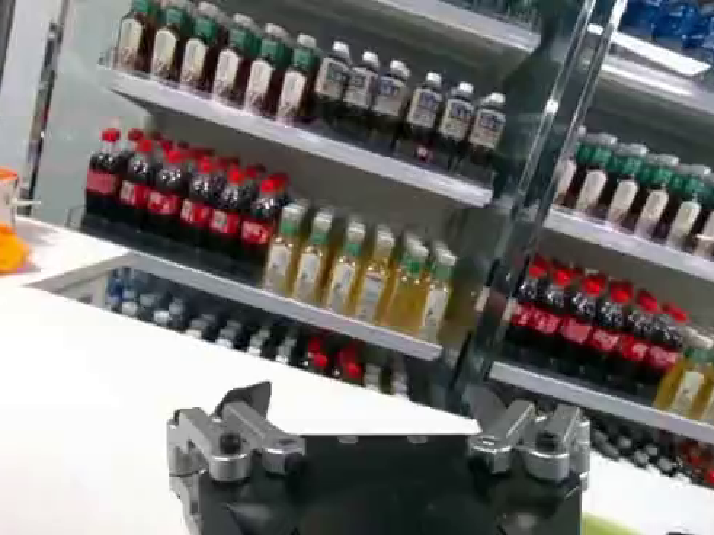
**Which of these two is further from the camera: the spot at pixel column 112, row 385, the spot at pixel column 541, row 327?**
The spot at pixel column 541, row 327.

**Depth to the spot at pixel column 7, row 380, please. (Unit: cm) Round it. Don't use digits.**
Thirty-six centimetres.

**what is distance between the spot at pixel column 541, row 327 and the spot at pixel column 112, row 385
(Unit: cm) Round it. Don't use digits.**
Ninety-three centimetres.

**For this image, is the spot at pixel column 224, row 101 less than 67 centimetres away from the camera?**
No.

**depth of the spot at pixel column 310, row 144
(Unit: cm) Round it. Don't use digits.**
One hundred two centimetres.

